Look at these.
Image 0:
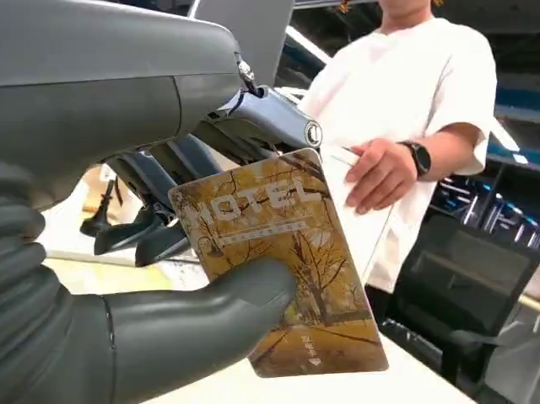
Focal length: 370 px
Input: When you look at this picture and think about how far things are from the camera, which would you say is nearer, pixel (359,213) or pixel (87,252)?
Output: Pixel (87,252).
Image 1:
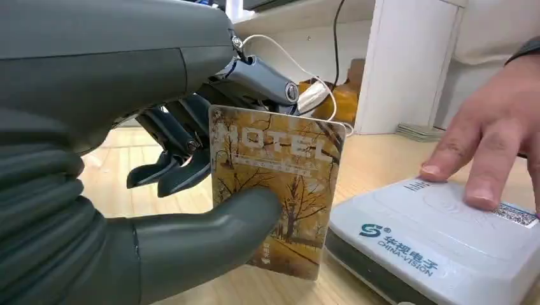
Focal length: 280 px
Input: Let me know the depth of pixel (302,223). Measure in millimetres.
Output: 137 millimetres.
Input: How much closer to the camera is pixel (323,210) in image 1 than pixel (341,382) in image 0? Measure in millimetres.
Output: 278 millimetres.
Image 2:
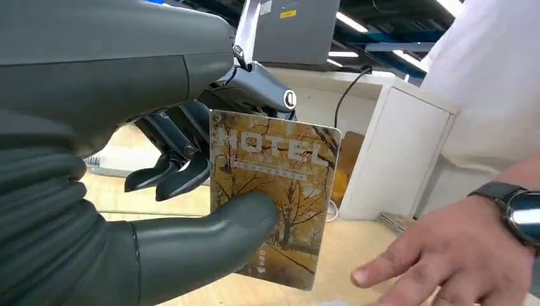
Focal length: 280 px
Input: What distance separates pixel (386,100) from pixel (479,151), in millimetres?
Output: 264 millimetres.
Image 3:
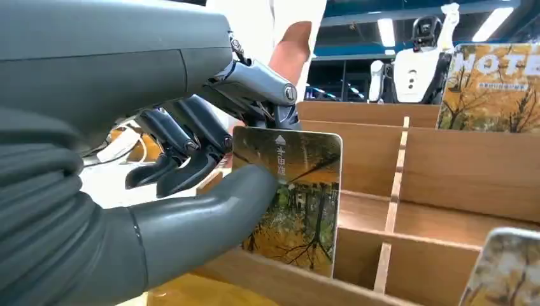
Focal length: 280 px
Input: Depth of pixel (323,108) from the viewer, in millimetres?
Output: 277 millimetres.
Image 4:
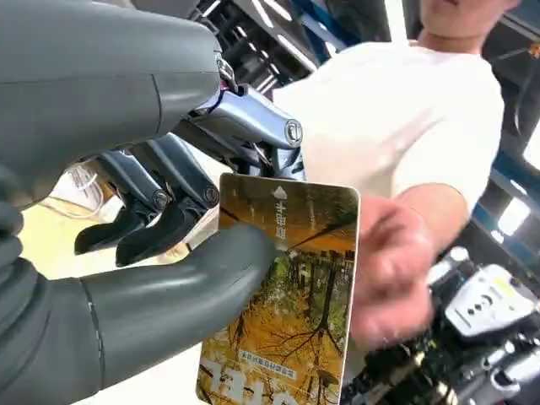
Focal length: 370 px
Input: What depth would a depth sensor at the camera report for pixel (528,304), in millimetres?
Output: 1789 millimetres.
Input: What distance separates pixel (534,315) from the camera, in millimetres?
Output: 1789 millimetres.
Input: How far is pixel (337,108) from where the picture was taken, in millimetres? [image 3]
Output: 271 millimetres.
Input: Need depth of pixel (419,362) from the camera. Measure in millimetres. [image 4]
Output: 2062 millimetres.
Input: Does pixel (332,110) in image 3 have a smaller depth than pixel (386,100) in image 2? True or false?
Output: True.
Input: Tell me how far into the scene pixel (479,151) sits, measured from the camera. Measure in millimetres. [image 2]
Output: 552 millimetres.
